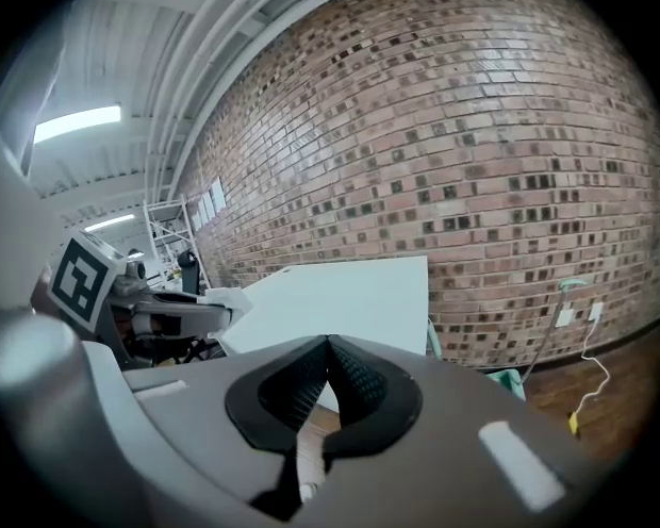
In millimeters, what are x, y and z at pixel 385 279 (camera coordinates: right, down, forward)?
(180, 51, 501)

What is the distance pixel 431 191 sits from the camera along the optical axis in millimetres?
510

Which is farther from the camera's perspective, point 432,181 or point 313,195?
point 313,195

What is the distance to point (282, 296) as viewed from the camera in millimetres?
576

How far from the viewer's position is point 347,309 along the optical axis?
15.76 inches

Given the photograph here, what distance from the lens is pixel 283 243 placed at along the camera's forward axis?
100.0cm

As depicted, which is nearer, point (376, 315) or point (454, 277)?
point (376, 315)

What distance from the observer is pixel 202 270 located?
2.131 metres

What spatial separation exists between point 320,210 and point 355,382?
0.785 m

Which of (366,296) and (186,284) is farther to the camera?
(186,284)

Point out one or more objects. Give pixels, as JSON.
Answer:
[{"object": "ceiling strip light", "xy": [77, 122]}]

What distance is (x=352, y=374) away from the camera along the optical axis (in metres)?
0.079

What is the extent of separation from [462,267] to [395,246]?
0.961 feet

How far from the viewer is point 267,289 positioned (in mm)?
693

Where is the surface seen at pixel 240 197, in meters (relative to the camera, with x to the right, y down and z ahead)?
(-0.709, -0.519, 1.097)

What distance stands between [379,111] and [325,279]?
2.410 feet

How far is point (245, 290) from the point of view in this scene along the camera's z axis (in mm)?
759

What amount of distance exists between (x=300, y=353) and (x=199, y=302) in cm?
15.3
